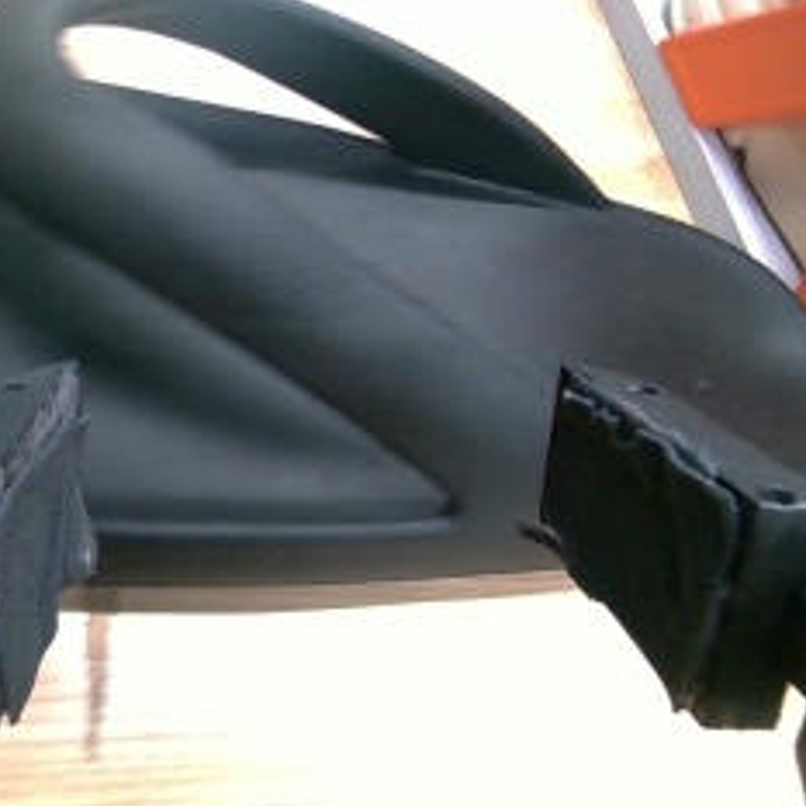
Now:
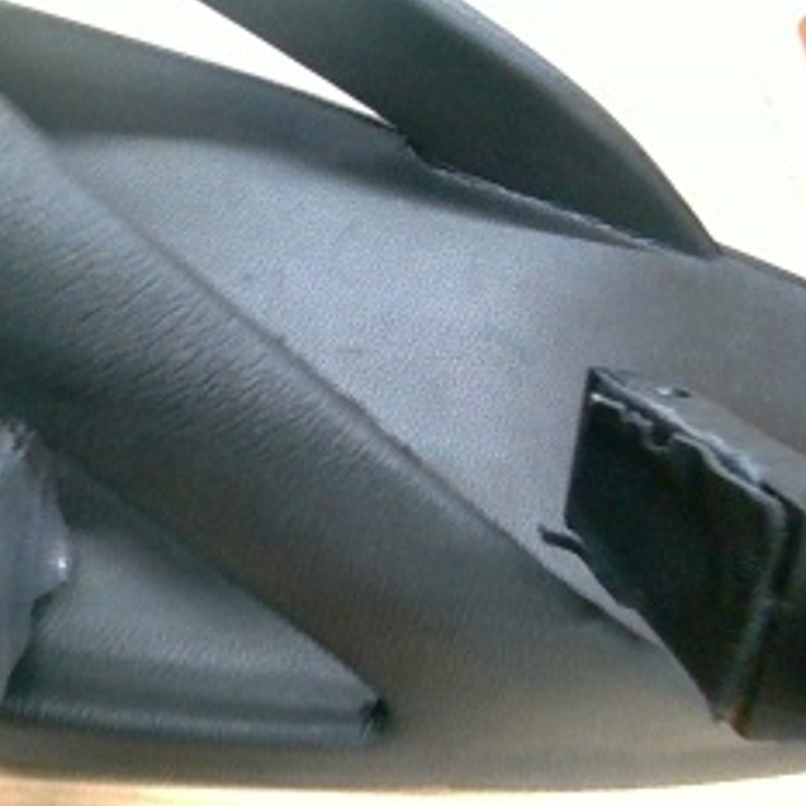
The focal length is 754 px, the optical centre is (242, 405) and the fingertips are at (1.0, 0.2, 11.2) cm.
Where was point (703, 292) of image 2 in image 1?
[605, 235]
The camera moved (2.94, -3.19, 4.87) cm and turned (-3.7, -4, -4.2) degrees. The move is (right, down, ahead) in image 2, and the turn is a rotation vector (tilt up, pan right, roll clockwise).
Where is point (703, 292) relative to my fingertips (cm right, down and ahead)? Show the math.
Same point in image 1: (605, 235)
Lens distortion: small
With the camera's turn undone = (605, 235) rotated by (3.7, 4, 4.2) degrees = (693, 206)
Disparity in y = 206 - 292 = -86 px
Pixels from centre = 206 - 405 = -199 px
Depth = (focal length × move down - pixels from centre × move ahead) / disparity = (754 × (-3.19) - (-199) × 4.87) / (-86) = (-2405.26 - (-969.13)) / (-86) = -1436.13 / (-86) = 16.7 cm
Right of the camera = (x - centre x) × depth / focal length = (703 - 242) × 16.7 / 754 = 10.2 cm
Down from the camera = (y - centre y) × depth / focal length = (292 - 405) × 16.7 / 754 = -2.5 cm
Offset = (right, down, depth) - fingertips = (10.2, -2.5, 16.7) - (1.0, 0.2, 11.2) = (9.2, -2.7, 5.5) cm
Between the fingers? no
